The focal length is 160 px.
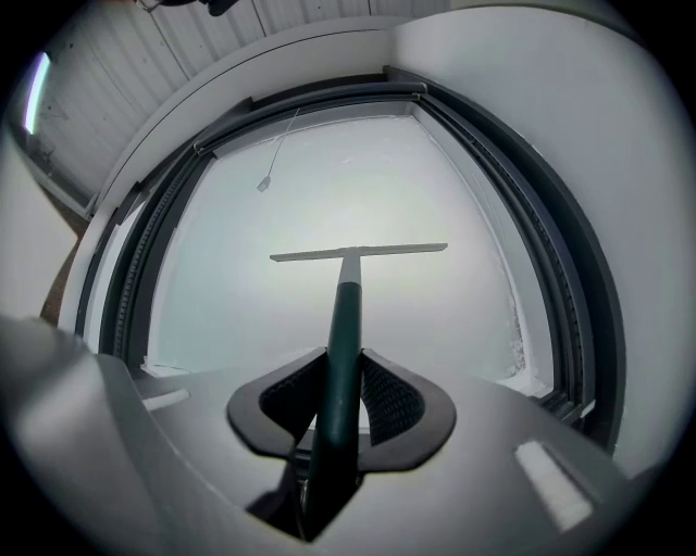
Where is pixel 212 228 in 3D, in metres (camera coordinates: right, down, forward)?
(-0.316, -0.103, 0.312)

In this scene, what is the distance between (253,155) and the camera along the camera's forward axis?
1.379ft

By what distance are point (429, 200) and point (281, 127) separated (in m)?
0.531

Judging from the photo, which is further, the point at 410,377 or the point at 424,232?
the point at 424,232

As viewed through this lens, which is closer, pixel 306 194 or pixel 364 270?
pixel 364 270

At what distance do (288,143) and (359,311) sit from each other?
54.7 cm

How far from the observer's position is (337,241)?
251 millimetres

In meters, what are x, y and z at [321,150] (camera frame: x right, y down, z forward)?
(-0.072, -0.315, 0.365)

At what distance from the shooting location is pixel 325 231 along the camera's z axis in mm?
260

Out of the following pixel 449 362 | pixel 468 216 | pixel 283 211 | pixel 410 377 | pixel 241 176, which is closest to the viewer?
pixel 410 377

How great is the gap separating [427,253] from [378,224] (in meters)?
0.088

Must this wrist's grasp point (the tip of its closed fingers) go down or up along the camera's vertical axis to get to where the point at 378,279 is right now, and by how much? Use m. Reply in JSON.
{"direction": "up", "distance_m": 0.044}

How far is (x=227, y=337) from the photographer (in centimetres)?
21.3

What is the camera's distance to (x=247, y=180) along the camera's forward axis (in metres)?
0.362

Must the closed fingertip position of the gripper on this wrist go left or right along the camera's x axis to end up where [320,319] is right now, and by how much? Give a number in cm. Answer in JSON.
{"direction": "left", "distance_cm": 3.1}

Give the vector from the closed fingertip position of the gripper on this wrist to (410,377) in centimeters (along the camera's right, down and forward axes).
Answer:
(3.5, -0.5, -4.1)

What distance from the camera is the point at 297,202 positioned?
0.973ft

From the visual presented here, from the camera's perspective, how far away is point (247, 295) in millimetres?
235

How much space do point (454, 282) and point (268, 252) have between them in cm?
29.0

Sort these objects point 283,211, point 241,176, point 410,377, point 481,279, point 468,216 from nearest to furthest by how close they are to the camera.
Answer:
point 410,377
point 481,279
point 468,216
point 283,211
point 241,176

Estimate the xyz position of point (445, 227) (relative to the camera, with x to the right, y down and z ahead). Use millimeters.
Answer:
(154, -73, 238)

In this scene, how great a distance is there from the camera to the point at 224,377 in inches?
7.47

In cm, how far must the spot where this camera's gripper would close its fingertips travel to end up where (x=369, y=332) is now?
9.7

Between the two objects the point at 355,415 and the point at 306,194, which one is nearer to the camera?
the point at 355,415

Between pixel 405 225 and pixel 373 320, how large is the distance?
15.4 centimetres

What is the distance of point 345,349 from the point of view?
98mm

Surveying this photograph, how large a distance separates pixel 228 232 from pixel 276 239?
5.18 inches
